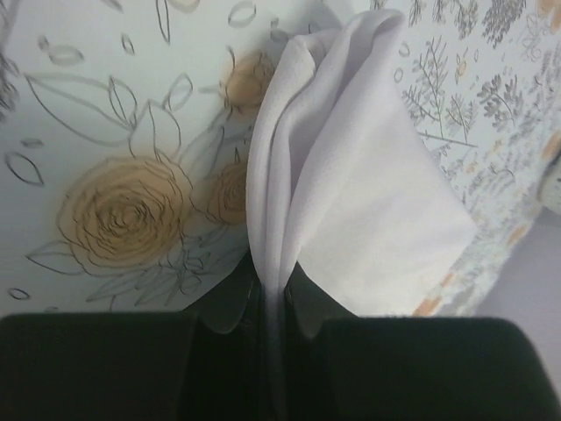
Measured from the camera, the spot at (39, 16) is 7 centimetres away.
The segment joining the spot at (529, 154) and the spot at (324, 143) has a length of 36 centimetres.
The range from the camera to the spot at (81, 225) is 10 centimetres.
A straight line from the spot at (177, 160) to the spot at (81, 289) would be 5 centimetres long.
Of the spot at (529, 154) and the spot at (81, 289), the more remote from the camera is the spot at (529, 154).
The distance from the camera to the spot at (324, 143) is 13 centimetres.
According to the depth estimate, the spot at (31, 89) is 8 centimetres from the camera.
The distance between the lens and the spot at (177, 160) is 11 centimetres.
